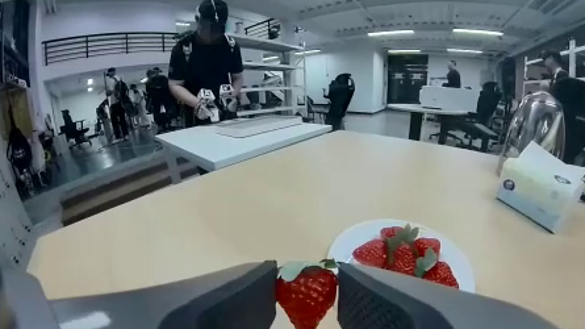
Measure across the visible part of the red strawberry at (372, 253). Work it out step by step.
True size ≈ 3.3 cm
Opposite edges: (352, 253), (387, 253)
Size in the image = 387 - 352 = 35 px
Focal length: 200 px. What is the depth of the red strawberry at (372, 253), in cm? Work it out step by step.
Distance = focal length × true size / size in the image = 200 × 3.3 / 35 = 18.9 cm
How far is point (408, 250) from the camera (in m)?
0.168
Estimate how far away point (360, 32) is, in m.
4.646
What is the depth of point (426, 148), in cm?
58.7
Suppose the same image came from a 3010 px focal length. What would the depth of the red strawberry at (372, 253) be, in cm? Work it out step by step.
Distance = focal length × true size / size in the image = 3010 × 3.3 / 35 = 283.8 cm
